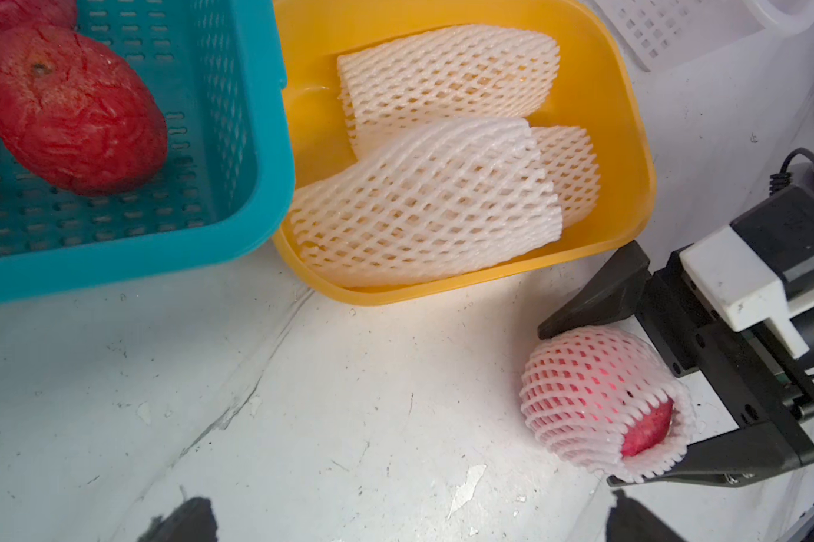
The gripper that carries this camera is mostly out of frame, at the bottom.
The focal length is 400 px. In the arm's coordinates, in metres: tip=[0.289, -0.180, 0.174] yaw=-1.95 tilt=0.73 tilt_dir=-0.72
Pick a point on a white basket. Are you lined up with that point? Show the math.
White basket: pixel (684, 1)
Going straight down, the gripper lands at: (345, 441)
Error right in the image ≈ 0.225 m
Error up in the image ≈ 0.283 m
Image right, in the arm's axes = (cos(yaw), sin(yaw)) = (cos(-1.95), sin(-1.95)) = (-0.370, -0.929)
Image up, in the arm's axes = (-sin(yaw), cos(yaw)) = (0.929, -0.370)
Move = error right × image right + error up × image up = 0.225 × (-0.370, -0.929) + 0.283 × (0.929, -0.370) = (0.180, -0.314) m
Target = tip + move = (0.289, -0.180) + (0.180, -0.314) = (0.469, -0.494) m
Distance to move = √(0.180² + (-0.314)²) = 0.362 m
Lined up (within 0.02 m)? 0.362 ≥ 0.02, so no
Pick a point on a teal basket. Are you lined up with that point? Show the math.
Teal basket: pixel (177, 6)
Going straight down, the gripper lands at: (345, 441)
Error right in the image ≈ -0.113 m
Error up in the image ≈ 0.249 m
Image right, in the arm's axes = (cos(yaw), sin(yaw)) = (cos(-1.95), sin(-1.95)) = (-0.370, -0.929)
Image up, in the arm's axes = (-sin(yaw), cos(yaw)) = (0.929, -0.370)
Move = error right × image right + error up × image up = -0.113 × (-0.370, -0.929) + 0.249 × (0.929, -0.370) = (0.273, 0.013) m
Target = tip + move = (0.289, -0.180) + (0.273, 0.013) = (0.562, -0.167) m
Distance to move = √(0.273² + 0.013²) = 0.273 m
Lined up (within 0.02 m)? 0.273 ≥ 0.02, so no
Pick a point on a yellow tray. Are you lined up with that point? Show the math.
Yellow tray: pixel (334, 18)
Going straight down, the gripper lands at: (345, 441)
Error right in the image ≈ -0.020 m
Error up in the image ≈ 0.219 m
Image right, in the arm's axes = (cos(yaw), sin(yaw)) = (cos(-1.95), sin(-1.95)) = (-0.370, -0.929)
Image up, in the arm's axes = (-sin(yaw), cos(yaw)) = (0.929, -0.370)
Move = error right × image right + error up × image up = -0.020 × (-0.370, -0.929) + 0.219 × (0.929, -0.370) = (0.211, -0.062) m
Target = tip + move = (0.289, -0.180) + (0.211, -0.062) = (0.500, -0.242) m
Distance to move = √(0.211² + (-0.062)²) = 0.220 m
Lined up (within 0.02 m)? 0.220 ≥ 0.02, so no
